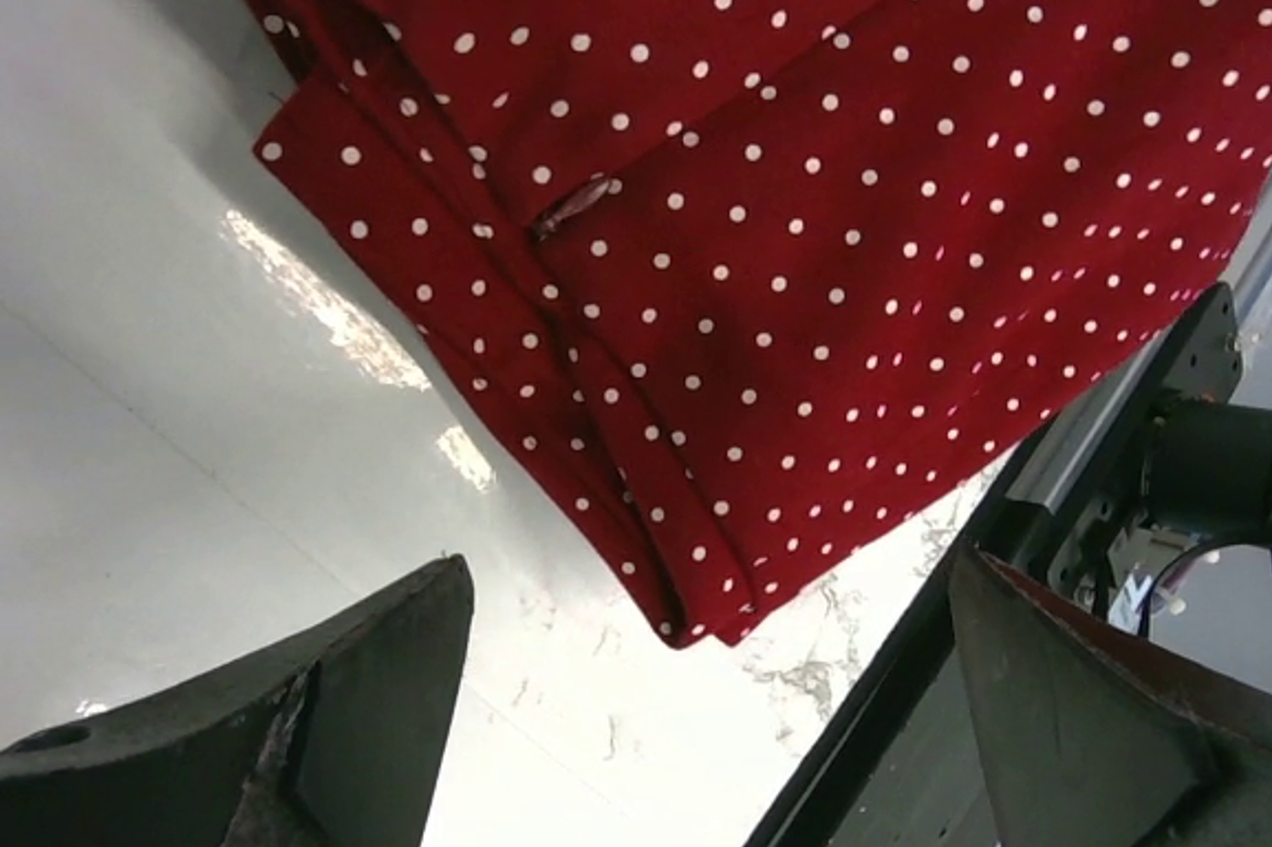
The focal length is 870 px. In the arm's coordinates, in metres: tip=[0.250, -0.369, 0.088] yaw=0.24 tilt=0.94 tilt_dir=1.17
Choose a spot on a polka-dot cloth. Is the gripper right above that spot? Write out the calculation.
Polka-dot cloth: pixel (761, 223)
Where the gripper would land: (507, 502)
Offset right in the picture: about 0.034 m
Offset up in the picture: about 0.063 m
Picture right, in the arm's axes = (cos(yaw), sin(yaw)) = (cos(0.24), sin(0.24)) = (0.971, 0.238)
Picture up, in the arm's axes = (-sin(yaw), cos(yaw)) = (-0.238, 0.971)
Move = offset right * picture right + offset up * picture up = 0.034 * (0.971, 0.238) + 0.063 * (-0.238, 0.971) = (0.018, 0.069) m
Target = tip + move = (0.250, -0.369) + (0.018, 0.069) = (0.268, -0.300) m
Distance to move = sqrt(0.018^2 + 0.069^2) = 0.071 m
Lined up (within 0.02 m)? 0.071 >= 0.02, so no
